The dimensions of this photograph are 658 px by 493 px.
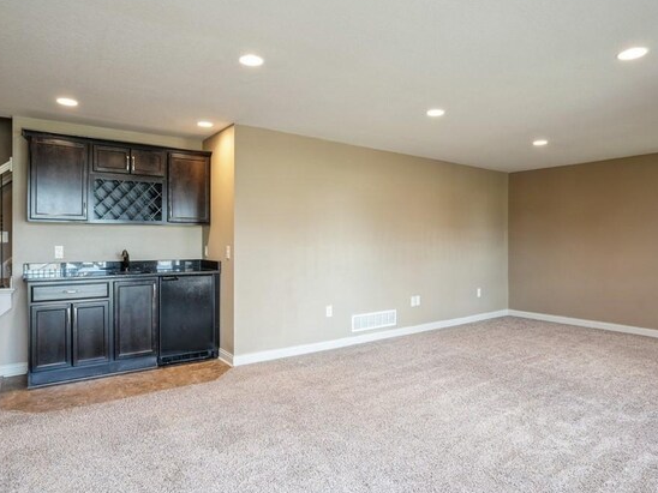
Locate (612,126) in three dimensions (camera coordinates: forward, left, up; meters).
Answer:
(4.29, -2.92, 1.24)

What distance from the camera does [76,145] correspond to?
417cm

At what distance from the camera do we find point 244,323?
444 cm

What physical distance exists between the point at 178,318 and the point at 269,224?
1.35 meters

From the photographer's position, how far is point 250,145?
443cm

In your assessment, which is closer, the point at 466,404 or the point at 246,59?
the point at 246,59

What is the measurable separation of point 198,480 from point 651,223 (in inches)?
242

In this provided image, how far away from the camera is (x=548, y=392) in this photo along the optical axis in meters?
3.60

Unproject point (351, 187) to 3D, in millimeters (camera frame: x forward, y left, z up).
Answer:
(5231, -277, 732)

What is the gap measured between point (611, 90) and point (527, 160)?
9.52 feet

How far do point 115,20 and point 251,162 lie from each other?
221 cm

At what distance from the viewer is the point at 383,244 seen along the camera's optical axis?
555 centimetres

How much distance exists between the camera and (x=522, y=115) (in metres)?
3.97

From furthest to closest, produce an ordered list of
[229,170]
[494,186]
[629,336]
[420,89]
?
[494,186] → [629,336] → [229,170] → [420,89]

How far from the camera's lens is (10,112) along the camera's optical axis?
395 centimetres

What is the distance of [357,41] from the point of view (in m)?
2.49

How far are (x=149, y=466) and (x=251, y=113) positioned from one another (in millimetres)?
2923

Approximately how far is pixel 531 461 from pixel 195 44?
10.4 ft

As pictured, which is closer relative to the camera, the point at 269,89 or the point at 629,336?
the point at 269,89

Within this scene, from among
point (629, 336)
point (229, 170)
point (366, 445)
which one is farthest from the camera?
point (629, 336)

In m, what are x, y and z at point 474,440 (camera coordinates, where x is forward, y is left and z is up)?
(2.74, -0.93, -1.24)

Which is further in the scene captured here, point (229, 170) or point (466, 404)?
point (229, 170)

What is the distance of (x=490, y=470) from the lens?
240 cm
